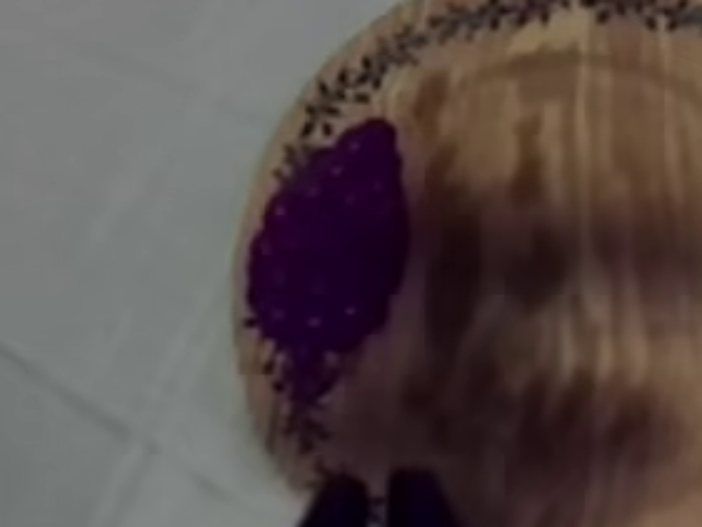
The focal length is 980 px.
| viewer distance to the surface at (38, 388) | 49.5 cm |
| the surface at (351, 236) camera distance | 40.8 cm |
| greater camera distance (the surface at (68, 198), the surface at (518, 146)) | The surface at (68, 198) |
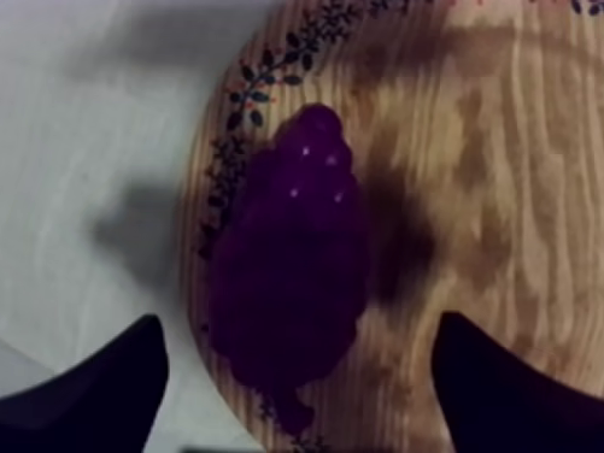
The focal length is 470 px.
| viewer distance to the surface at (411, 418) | 22.1 cm |
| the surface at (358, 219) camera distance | 17.3 cm |
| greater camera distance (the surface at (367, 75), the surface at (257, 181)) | The surface at (367, 75) |
